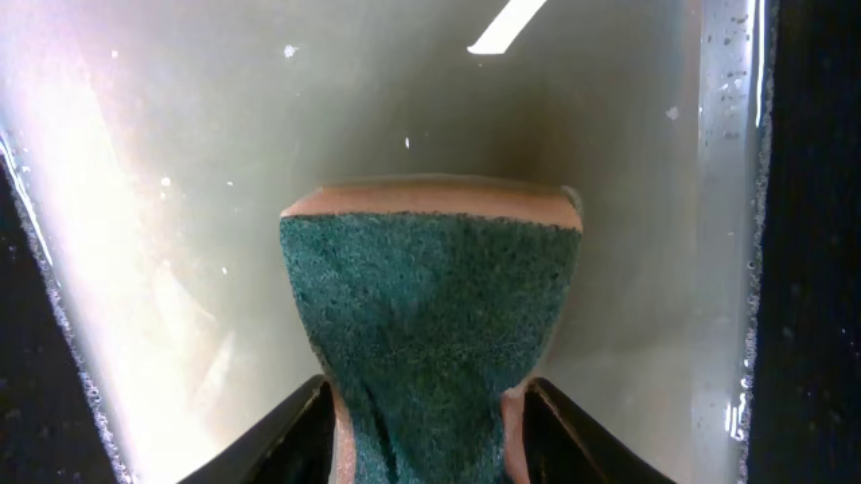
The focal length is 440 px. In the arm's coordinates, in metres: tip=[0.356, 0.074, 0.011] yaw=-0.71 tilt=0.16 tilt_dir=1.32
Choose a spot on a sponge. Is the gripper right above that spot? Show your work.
Sponge: pixel (432, 262)
Spot straight below the gripper: (425, 400)
Gap right in the picture ≈ 0.002 m
Gap up in the picture ≈ 0.035 m
Picture right, in the arm's axes = (cos(yaw), sin(yaw)) = (cos(-0.71), sin(-0.71)) = (0.758, -0.652)
Picture up, in the arm's axes = (-sin(yaw), cos(yaw)) = (0.652, 0.758)
Move = gap right * picture right + gap up * picture up = 0.002 * (0.758, -0.652) + 0.035 * (0.652, 0.758) = (0.024, 0.025) m
Target = tip + move = (0.356, 0.074) + (0.024, 0.025) = (0.380, 0.099) m
Distance to move = sqrt(0.024^2 + 0.025^2) = 0.035 m
Lined up (within 0.02 m)? 0.035 >= 0.02, so no
